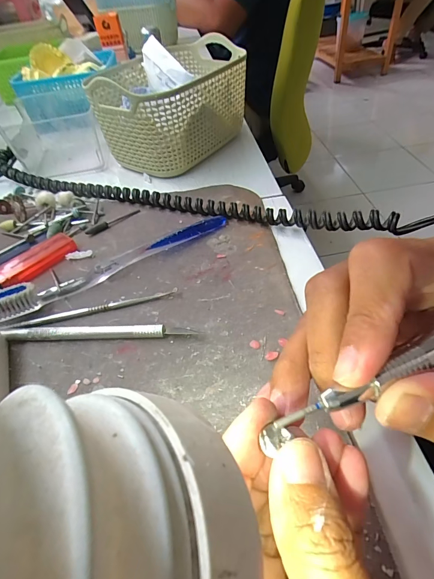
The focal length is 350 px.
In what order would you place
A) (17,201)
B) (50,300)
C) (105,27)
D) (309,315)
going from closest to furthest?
(309,315)
(50,300)
(17,201)
(105,27)

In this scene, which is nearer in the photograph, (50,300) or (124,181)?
(50,300)

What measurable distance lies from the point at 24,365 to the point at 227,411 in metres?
0.129

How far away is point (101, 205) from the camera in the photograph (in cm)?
33.2

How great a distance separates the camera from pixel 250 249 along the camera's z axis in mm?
269

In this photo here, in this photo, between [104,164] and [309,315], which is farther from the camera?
[104,164]

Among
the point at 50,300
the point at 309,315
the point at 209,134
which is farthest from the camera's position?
the point at 209,134

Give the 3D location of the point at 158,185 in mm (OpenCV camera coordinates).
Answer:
(-61, -108, 364)

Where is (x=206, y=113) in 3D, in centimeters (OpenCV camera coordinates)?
(-1.1, -17.5, 34.6)

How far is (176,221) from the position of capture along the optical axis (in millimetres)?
305

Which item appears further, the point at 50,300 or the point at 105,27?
the point at 105,27

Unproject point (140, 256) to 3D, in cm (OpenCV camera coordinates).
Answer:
(-5.9, -2.5, 26.7)

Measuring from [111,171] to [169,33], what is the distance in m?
0.607

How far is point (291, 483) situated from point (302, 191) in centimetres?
179.3

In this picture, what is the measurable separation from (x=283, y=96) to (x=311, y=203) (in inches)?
29.13

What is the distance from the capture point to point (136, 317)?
0.231 m

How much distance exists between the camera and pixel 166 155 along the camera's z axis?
13.47 inches

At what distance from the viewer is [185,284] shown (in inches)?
9.77

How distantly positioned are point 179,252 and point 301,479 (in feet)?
0.673

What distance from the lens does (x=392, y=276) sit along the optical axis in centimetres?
10.9

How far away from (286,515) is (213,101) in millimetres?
356

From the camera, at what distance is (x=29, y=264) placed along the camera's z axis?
26.9cm

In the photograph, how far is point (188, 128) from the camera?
13.22 inches
